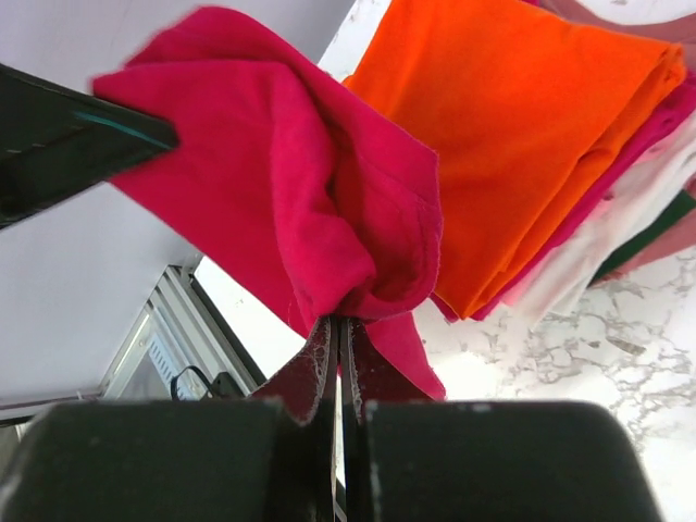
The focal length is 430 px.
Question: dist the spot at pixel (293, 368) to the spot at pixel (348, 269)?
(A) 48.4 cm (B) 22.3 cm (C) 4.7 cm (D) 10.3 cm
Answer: C

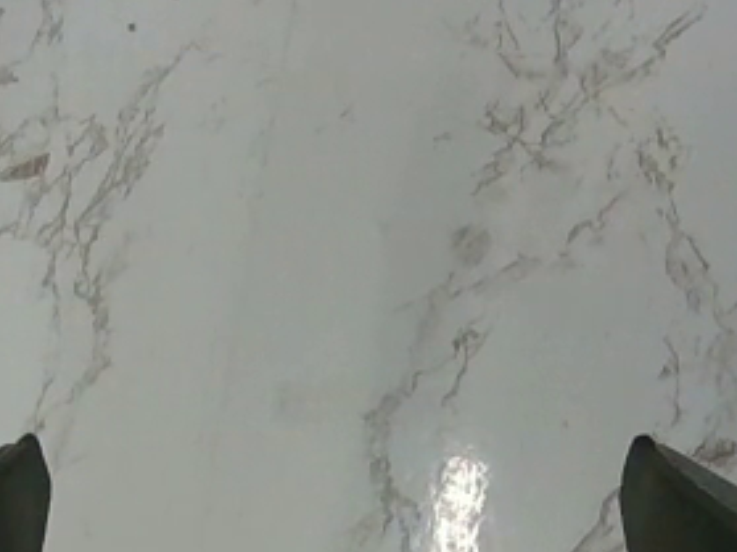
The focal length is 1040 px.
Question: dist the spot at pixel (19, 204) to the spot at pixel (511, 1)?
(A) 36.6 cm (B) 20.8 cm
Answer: B

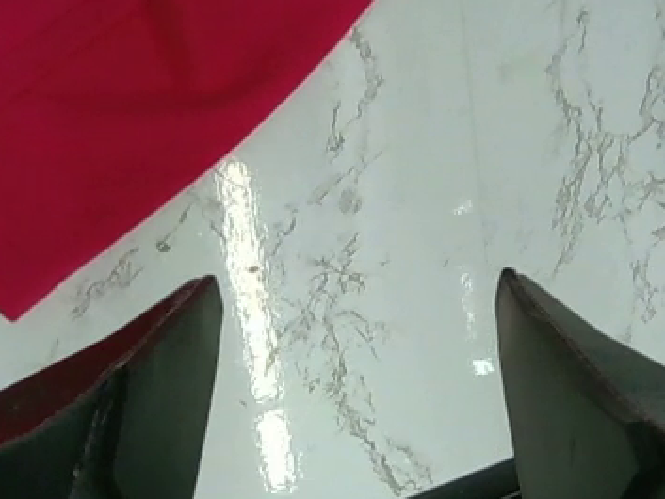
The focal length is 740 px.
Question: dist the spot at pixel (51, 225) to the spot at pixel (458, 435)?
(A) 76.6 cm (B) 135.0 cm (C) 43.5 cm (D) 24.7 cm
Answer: D

